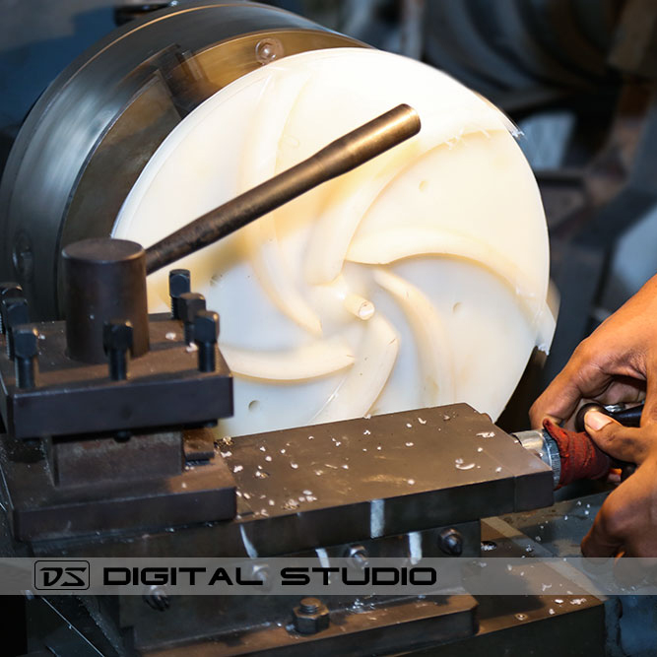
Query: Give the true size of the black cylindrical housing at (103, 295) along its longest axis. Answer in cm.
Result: 6.4 cm
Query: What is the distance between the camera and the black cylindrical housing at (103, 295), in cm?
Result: 79.7 cm
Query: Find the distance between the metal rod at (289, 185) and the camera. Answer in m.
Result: 0.873 m
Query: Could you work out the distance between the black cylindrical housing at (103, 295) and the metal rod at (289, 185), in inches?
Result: 5.2 in
